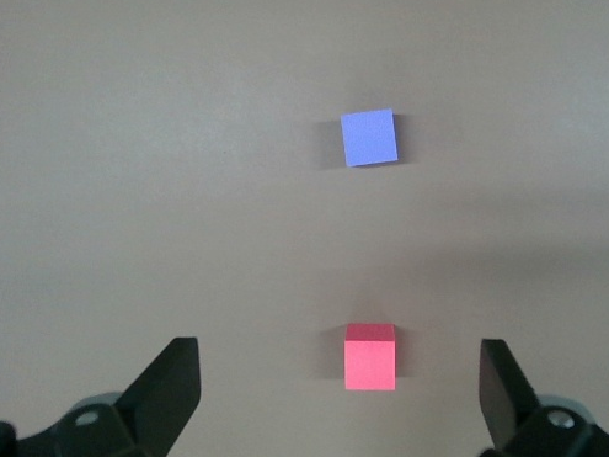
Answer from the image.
Are the robot's fingers to the right of the purple block located at 369,131? (Y/N)
N

As seen in the frame, on which horizontal side of the fingertips is the pinkish-red block located at 369,347?
Right

To reach the purple block located at 369,131 in this image, which way should the pinkish-red block located at 369,347 go vertically?
Up

